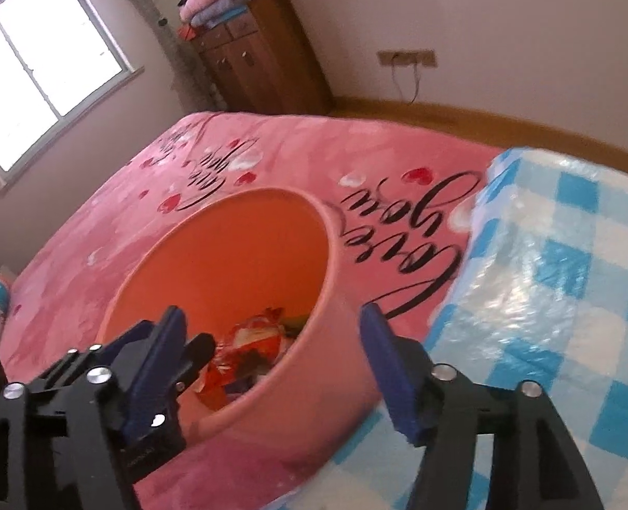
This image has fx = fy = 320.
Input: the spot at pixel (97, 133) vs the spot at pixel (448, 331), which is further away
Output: It's the spot at pixel (97, 133).
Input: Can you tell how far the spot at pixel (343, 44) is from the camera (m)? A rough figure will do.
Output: Somewhere near 1.5 meters.
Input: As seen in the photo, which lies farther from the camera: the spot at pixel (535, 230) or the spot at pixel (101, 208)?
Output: That's the spot at pixel (101, 208).
